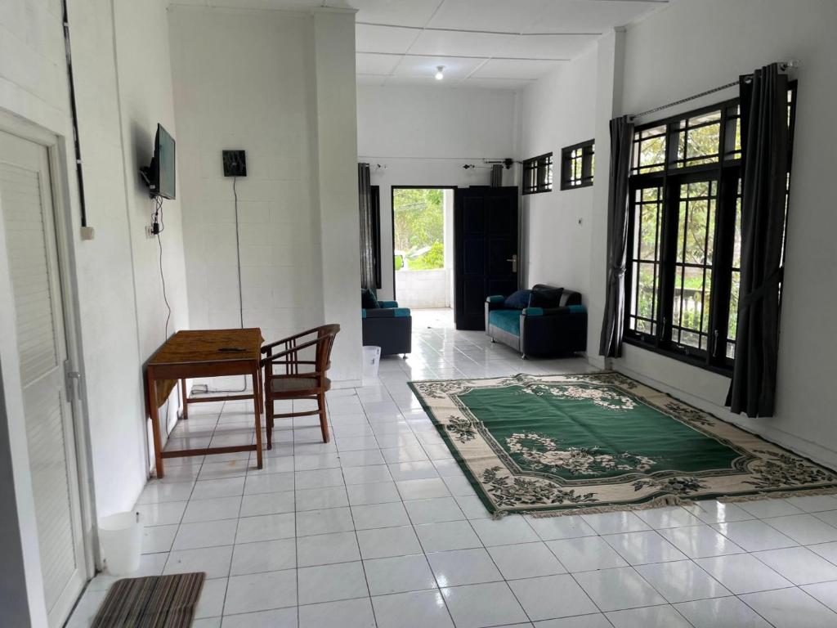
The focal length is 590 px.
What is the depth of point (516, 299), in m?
7.457
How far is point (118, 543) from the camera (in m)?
2.566
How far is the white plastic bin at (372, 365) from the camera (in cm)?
581.6
